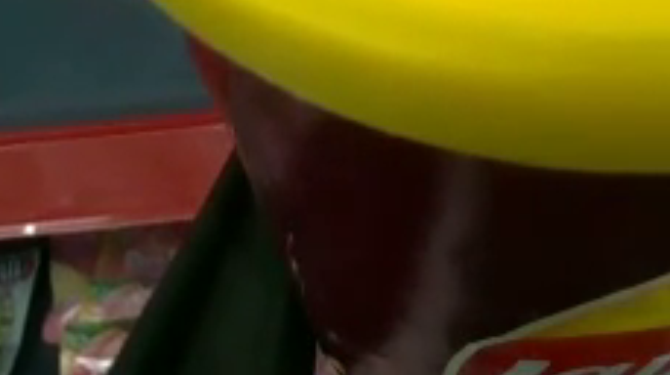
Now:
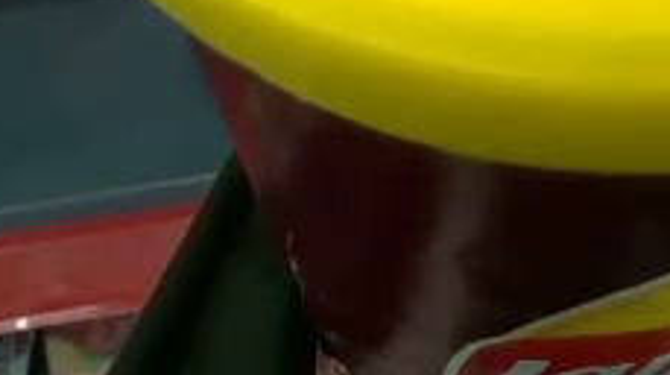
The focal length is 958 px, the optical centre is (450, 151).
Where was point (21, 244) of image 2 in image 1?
[23, 142]
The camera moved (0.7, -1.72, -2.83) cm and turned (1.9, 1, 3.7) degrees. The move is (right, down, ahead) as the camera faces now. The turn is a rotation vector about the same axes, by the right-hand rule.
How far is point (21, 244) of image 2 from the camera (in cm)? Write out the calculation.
In image 1: (23, 142)
Lens distortion: small
With the camera's turn undone = (23, 142) rotated by (-1.9, -1, -3.7) degrees = (4, 202)
Shift in y = 202 - 244 = -42 px
Pixels from centre = 202 - 151 = 51 px
Depth = (focal length * move down - pixels from centre * move ahead) / shift = (958 * (-1.72) - 51 * (-2.83)) / (-42) = (-1647.76 - (-144.33)) / (-42) = -1503.43 / (-42) = 35.8 cm
